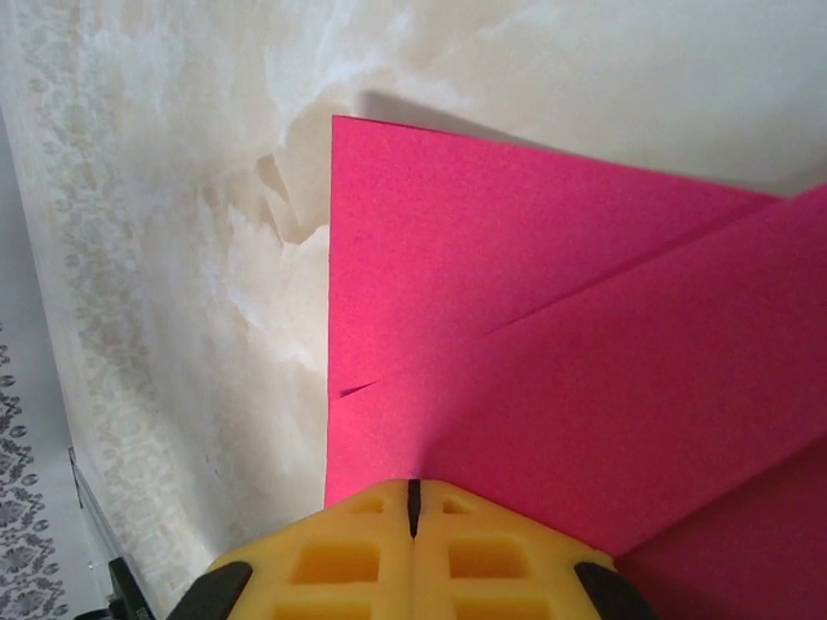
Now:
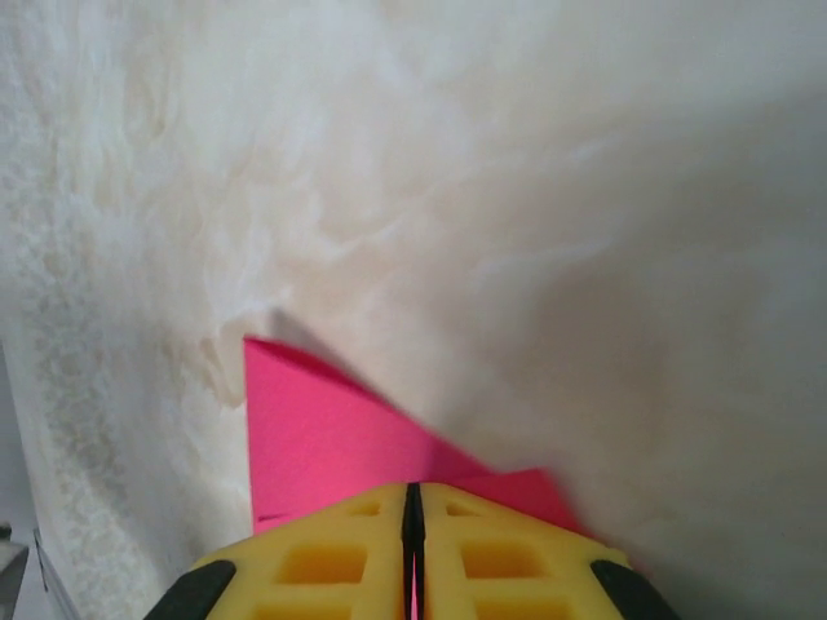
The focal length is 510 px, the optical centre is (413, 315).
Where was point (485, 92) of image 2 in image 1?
out of view
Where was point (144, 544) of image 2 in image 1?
[177, 446]
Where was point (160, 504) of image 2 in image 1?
[197, 395]
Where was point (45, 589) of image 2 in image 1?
[81, 506]
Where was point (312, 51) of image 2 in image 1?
out of view
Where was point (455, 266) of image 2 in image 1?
out of view
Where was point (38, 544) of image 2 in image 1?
[72, 462]
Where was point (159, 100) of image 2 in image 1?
out of view
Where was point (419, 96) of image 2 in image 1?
out of view
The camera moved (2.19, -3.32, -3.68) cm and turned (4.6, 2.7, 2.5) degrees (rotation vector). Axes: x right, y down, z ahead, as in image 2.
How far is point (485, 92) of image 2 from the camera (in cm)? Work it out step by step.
In image 1: out of view, so can't triangulate
Depth by eye ≈ 7.3 cm
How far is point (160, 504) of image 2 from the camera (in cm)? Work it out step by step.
In image 1: (197, 395)
Lens distortion: small
Corrected for the turn = (197, 395) rotated by (-4.6, -2.7, -2.5) degrees = (169, 450)
Disparity in y = 450 − 504 = -54 px
Pixels from centre = 450 − 315 = 135 px
Depth = (focal length × move down − pixels from centre × move ahead) ÷ disparity = (510 × (-3.32) − 135 × (-3.68)) ÷ (-54) = (-1693.2 − (-496.8)) ÷ (-54) = -1196.4 ÷ (-54) = 22.2 cm
